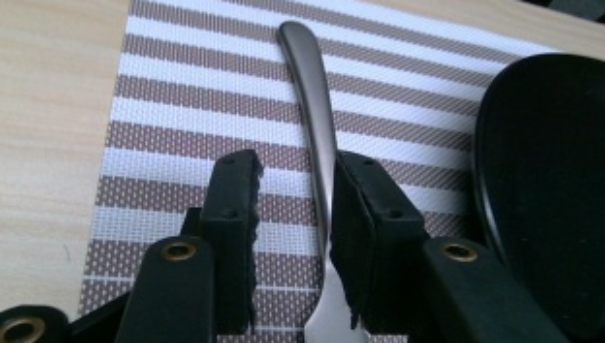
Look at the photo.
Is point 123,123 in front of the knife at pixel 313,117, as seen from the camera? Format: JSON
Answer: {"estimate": true}
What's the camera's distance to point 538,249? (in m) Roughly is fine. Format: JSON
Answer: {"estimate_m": 0.18}
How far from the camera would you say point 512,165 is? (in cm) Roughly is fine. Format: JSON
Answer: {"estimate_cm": 19}
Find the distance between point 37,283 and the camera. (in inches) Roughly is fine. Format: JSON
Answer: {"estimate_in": 4}
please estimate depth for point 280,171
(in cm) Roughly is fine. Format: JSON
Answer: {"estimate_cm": 16}
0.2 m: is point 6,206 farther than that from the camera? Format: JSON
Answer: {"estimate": false}
